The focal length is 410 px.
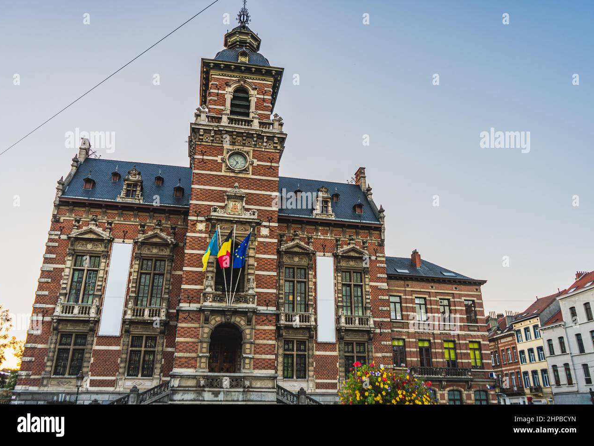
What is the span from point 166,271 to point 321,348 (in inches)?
429

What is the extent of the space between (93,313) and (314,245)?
46.8ft

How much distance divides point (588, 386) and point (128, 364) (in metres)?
39.3

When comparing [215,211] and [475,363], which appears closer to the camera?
[215,211]

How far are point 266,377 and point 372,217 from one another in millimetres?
14370

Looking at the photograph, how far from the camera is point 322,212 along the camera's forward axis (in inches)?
1177

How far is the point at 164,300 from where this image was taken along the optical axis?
25042 millimetres

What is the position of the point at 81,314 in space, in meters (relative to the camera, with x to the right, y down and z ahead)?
(-12.42, 5.28, 23.91)

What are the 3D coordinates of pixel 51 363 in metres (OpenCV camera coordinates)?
(-13.64, 7.76, 22.98)

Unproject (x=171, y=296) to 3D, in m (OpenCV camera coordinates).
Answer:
(-7.69, 4.46, 25.34)

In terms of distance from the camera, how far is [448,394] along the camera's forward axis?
29.4 m

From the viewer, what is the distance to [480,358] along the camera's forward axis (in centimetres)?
3127

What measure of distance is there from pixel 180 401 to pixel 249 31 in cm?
2679

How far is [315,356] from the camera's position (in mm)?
26079

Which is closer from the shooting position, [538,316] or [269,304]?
[269,304]

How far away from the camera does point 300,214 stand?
2952cm

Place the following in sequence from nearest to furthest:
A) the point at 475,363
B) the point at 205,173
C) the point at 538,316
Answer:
the point at 205,173 < the point at 475,363 < the point at 538,316

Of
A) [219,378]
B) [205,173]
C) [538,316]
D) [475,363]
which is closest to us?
[219,378]

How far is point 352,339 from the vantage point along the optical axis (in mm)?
27081

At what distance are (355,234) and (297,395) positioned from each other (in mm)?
12164

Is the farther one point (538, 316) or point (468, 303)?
point (538, 316)

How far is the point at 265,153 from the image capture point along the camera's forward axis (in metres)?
27.5

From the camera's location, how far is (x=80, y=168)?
29.2 metres
